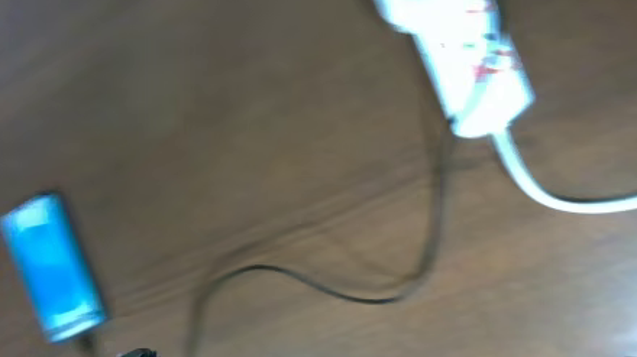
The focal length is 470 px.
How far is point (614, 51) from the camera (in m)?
0.392
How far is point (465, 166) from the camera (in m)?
0.423
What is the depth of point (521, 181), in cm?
41.1
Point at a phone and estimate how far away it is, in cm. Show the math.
Position in the image: (38, 233)
Endpoints: (26, 201), (78, 333)
Span in pixels = sqrt((78 - 26)^2 + (333 - 201)^2) = 142 px
Real span ≈ 16.0 cm
Distance from the camera = focal length * real span / span in pixels = 470 * 16.0 / 142 = 53.0 cm
